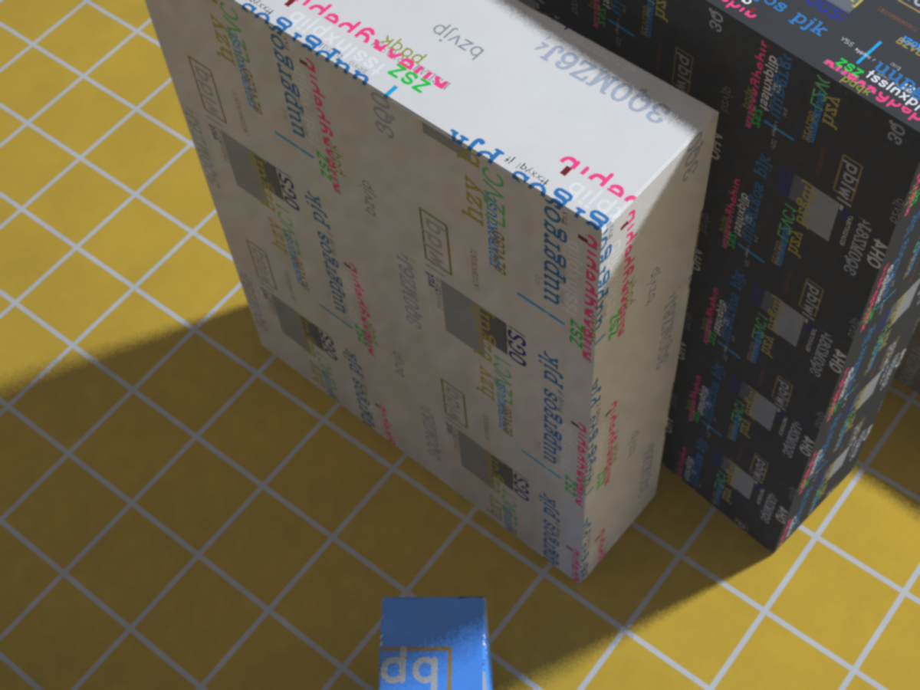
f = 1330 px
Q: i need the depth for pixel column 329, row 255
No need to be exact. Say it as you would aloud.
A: twenty inches
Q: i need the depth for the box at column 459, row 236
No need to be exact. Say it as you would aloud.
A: seventeen inches
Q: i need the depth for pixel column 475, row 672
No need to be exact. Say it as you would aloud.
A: nineteen inches
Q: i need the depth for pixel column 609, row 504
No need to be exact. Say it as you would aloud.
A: twenty-one inches
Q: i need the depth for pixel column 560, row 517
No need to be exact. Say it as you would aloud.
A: twenty-one inches
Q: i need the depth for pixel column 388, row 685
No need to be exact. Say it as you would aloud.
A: nineteen inches
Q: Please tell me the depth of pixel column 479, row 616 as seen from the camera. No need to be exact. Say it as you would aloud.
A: nineteen inches
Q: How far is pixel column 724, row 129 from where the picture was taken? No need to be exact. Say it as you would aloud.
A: sixteen inches
